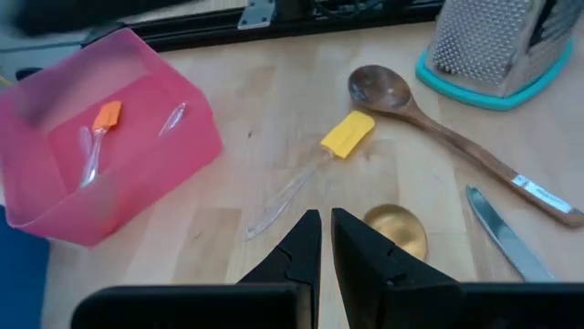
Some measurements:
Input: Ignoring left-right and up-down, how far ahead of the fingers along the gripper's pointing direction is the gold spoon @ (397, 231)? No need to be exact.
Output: about 0.08 m
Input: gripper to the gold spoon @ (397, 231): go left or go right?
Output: right
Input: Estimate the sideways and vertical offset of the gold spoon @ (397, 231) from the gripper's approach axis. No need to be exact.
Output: right 0.06 m and down 0.06 m
